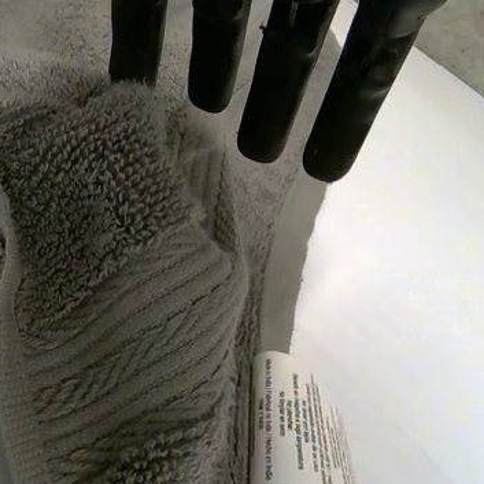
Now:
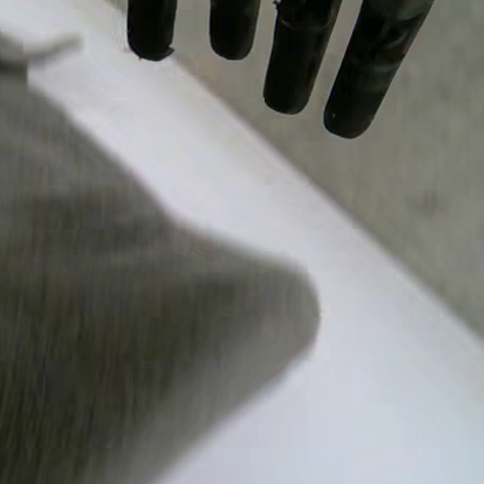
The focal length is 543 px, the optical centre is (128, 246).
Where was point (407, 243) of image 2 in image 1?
[476, 60]
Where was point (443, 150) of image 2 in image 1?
out of view
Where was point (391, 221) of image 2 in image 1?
[458, 39]
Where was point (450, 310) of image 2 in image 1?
out of view
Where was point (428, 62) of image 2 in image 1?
out of view
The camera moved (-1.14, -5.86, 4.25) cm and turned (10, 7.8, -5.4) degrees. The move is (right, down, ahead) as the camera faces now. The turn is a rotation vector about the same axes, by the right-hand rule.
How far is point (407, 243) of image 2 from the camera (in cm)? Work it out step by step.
Same point in image 1: (476, 60)
Lens distortion: too large to triangulate
Estimated depth ≈ 62.0 cm
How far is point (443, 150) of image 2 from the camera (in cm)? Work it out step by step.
Same point in image 1: out of view, so can't triangulate
Estimated depth ≈ 58.8 cm
